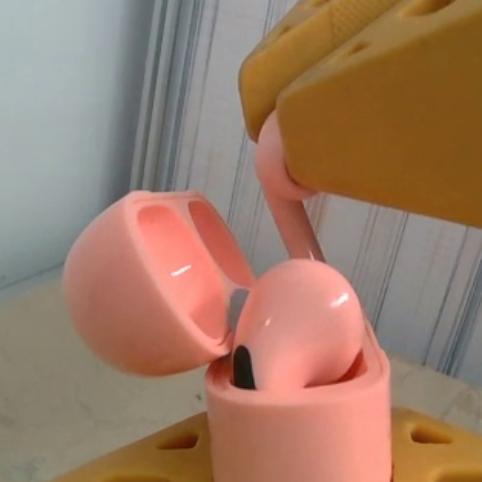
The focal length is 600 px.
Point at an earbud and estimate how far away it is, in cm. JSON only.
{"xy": [301, 321], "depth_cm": 6.7}
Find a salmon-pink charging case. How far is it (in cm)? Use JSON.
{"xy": [155, 270], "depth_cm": 6.4}
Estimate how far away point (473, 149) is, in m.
0.080
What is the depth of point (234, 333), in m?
0.073
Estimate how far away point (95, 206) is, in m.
0.891
